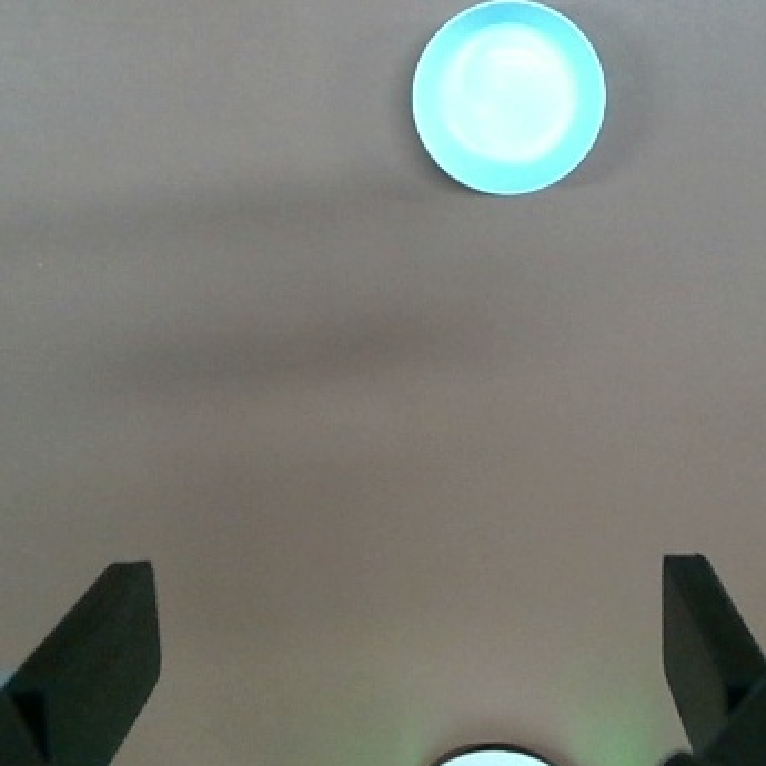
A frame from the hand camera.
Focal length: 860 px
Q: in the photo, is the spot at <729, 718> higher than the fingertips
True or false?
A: False.
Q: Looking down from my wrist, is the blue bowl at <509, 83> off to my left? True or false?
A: False.
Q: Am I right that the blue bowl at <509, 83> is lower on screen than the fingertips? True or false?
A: False.
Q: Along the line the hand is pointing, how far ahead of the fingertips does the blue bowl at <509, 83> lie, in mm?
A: 412 millimeters.
